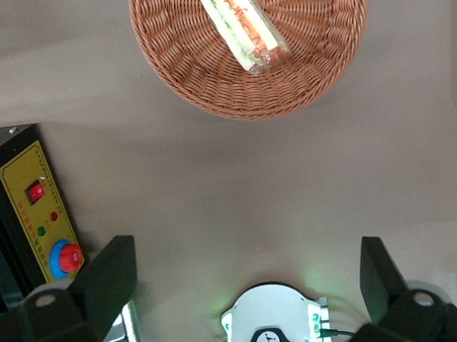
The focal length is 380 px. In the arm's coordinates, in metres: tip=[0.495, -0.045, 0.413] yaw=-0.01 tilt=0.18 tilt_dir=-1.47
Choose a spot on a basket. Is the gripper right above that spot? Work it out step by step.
Basket: at (173, 66)
Going straight down, the gripper lands at: (263, 60)
Gap right in the picture ≈ -0.119 m
Gap up in the picture ≈ 0.001 m
Picture right, in the arm's axes = (cos(yaw), sin(yaw)) = (cos(-0.01), sin(-0.01)) = (1.000, -0.010)
Picture up, in the arm's axes = (-sin(yaw), cos(yaw)) = (0.010, 1.000)
Move = gap right × picture right + gap up × picture up = -0.119 × (1.000, -0.010) + 0.001 × (0.010, 1.000) = (-0.119, 0.002) m
Target = tip + move = (0.495, -0.045) + (-0.119, 0.002) = (0.376, -0.043) m
Distance to move = √((-0.119)² + 0.002²) = 0.119 m
Lined up (within 0.02 m)? 0.119 ≥ 0.02, so no
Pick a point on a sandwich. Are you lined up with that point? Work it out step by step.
Sandwich: at (242, 19)
Going straight down, the gripper lands at: (263, 60)
Gap right in the picture ≈ -0.021 m
Gap up in the picture ≈ 0.067 m
Picture right, in the arm's axes = (cos(yaw), sin(yaw)) = (cos(-0.01), sin(-0.01)) = (1.000, -0.010)
Picture up, in the arm's axes = (-sin(yaw), cos(yaw)) = (0.010, 1.000)
Move = gap right × picture right + gap up × picture up = -0.021 × (1.000, -0.010) + 0.067 × (0.010, 1.000) = (-0.020, 0.067) m
Target = tip + move = (0.495, -0.045) + (-0.020, 0.067) = (0.475, 0.022) m
Distance to move = √((-0.020)² + 0.067²) = 0.070 m
Lined up (within 0.02 m)? 0.070 ≥ 0.02, so no
